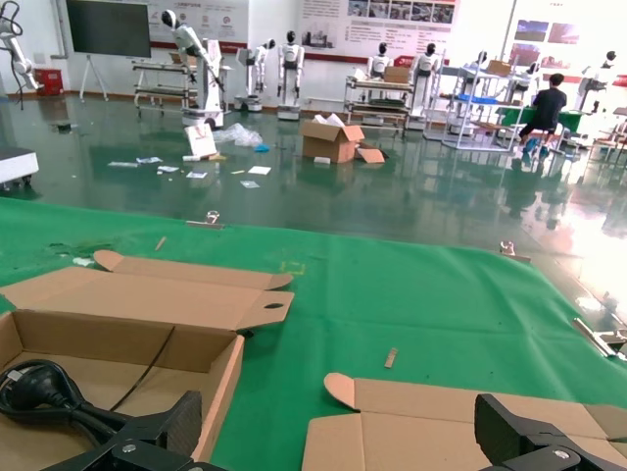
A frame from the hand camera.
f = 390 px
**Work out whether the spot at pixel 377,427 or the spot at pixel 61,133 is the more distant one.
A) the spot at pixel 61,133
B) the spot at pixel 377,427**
A

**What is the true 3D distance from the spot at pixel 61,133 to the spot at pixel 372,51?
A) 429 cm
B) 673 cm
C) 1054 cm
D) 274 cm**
A

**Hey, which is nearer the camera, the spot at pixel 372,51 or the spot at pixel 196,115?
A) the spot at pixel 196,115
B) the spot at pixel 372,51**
A

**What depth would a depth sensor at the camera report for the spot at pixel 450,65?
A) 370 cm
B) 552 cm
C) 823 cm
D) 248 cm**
B

